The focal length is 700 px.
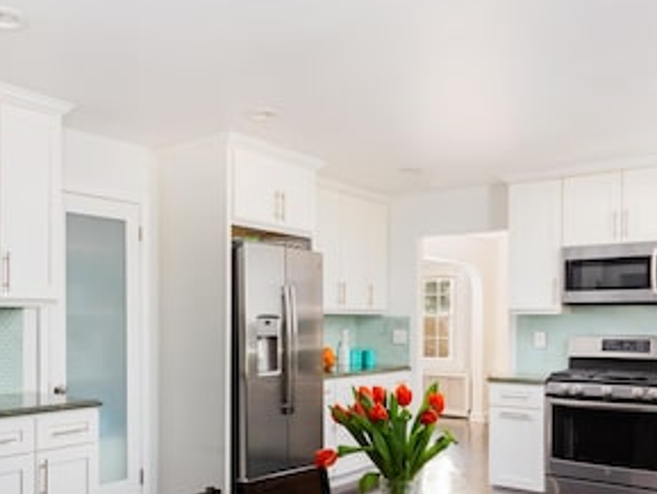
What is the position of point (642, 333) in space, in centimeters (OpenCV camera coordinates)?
(221, 66, 555)

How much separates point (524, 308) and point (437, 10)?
10.9 feet

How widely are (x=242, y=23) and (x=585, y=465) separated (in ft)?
12.3

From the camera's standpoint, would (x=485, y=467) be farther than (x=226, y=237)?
Yes

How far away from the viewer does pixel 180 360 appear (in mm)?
4310

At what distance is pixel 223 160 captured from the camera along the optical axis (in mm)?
4260

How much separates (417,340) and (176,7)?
4.24m

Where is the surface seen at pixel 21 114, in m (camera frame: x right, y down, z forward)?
(-1.51, -0.66, 3.30)

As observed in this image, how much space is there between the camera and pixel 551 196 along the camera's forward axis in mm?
5699

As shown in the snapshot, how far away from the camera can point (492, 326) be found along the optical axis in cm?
942

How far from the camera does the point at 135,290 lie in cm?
431

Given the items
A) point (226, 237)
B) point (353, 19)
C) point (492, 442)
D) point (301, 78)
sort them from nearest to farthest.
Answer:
point (353, 19) < point (301, 78) < point (226, 237) < point (492, 442)

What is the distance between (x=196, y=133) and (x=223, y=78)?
924mm

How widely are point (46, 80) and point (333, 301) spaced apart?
10.3 ft

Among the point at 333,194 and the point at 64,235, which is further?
the point at 333,194

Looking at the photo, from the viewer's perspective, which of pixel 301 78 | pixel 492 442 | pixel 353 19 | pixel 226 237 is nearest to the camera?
pixel 353 19

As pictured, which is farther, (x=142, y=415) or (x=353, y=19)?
(x=142, y=415)

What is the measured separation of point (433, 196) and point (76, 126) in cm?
338

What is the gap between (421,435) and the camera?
162 cm

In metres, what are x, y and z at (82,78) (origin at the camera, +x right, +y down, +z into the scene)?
(-1.16, -0.79, 3.22)

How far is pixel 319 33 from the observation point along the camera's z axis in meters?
2.93

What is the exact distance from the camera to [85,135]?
407cm

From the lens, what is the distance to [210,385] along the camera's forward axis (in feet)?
13.6
